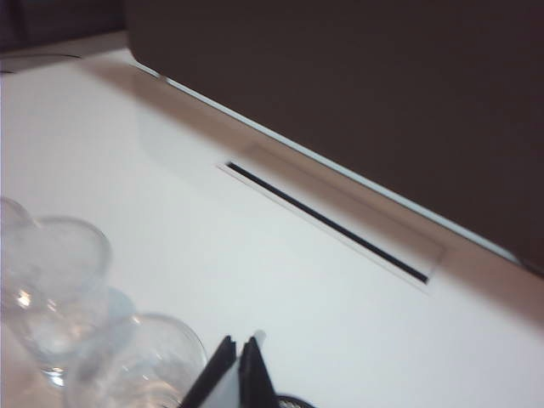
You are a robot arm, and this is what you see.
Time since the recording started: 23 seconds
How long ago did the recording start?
The recording started 23 seconds ago.
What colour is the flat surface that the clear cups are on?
The surface is white.
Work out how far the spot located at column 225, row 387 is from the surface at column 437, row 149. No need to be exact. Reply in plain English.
Close to 56 centimetres.
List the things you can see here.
Clear cups, a pale surface with a dark slot, a dark panel, gripper tips
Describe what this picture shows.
A tilted close view shows some clear, round-rimmed cups at the lower left of a pale surface, with a dark panel above and the dark tips of a gripper at the bottom edge.
